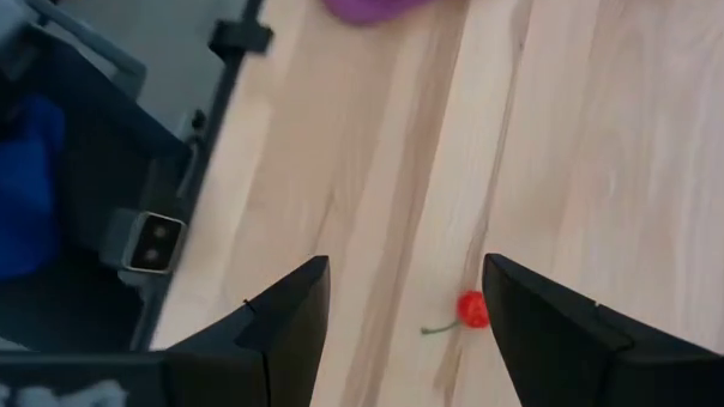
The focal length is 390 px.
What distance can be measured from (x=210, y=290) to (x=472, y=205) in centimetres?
21.3

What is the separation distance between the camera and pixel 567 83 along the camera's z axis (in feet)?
0.909

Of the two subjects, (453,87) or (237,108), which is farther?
(237,108)

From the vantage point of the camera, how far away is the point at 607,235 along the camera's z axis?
25.0cm

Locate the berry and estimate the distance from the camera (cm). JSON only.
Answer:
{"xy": [471, 309], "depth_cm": 24.3}

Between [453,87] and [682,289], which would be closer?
[682,289]

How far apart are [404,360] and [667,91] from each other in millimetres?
257

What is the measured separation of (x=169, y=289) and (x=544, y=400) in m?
0.310

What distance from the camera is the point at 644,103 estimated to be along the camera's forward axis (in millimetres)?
262

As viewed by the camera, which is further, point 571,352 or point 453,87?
point 453,87

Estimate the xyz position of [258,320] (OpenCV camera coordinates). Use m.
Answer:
(-0.018, 0.020, 0.067)

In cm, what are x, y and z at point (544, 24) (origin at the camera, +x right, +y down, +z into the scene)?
(13.9, -13.6, 29.0)

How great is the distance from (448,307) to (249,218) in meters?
0.168

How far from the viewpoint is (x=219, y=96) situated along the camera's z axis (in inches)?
13.72

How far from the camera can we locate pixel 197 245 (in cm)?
31.9

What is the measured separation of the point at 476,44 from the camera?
0.983 ft

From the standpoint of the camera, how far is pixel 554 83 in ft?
0.917

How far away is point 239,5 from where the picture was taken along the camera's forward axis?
1.182ft
